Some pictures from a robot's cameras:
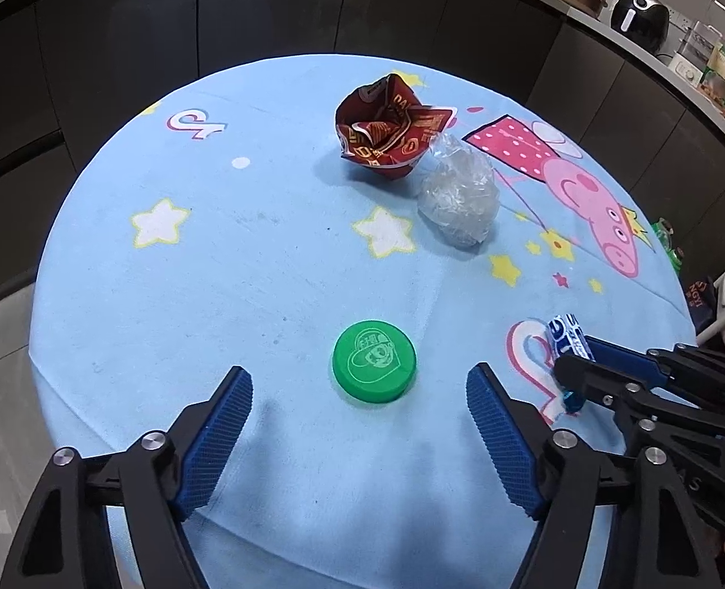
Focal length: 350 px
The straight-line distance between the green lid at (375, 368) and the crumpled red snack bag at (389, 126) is 17.4 centimeters.
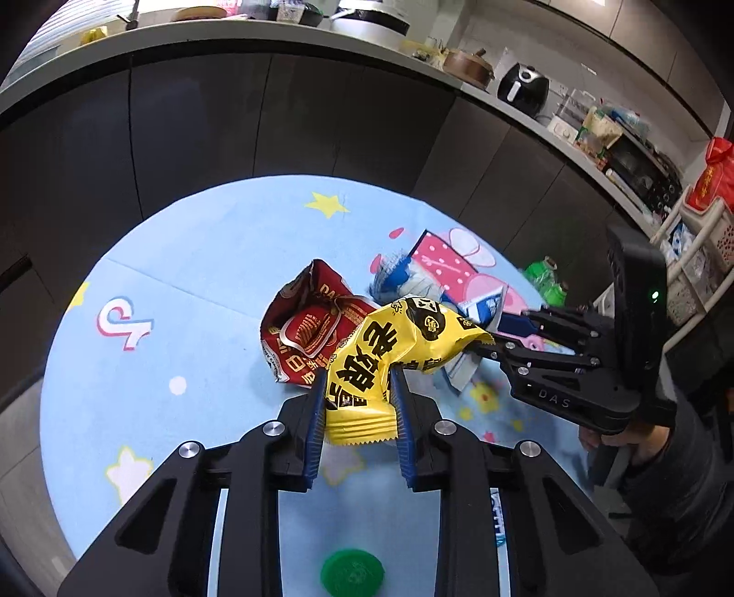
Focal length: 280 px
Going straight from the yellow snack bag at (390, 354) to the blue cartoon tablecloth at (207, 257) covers 18.6 centimeters.
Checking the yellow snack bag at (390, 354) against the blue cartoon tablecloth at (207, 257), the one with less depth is the yellow snack bag.
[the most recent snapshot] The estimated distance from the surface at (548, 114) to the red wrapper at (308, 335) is 176.5 centimeters.
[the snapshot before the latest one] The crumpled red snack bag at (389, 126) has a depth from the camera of 22.8 centimeters.
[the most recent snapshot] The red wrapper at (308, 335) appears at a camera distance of 17.2 centimeters.
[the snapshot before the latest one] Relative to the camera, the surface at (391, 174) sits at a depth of 21.8 centimeters.
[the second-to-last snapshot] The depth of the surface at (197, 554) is 9.2 centimeters.
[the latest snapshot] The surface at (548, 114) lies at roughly 102.5 centimeters from the camera.
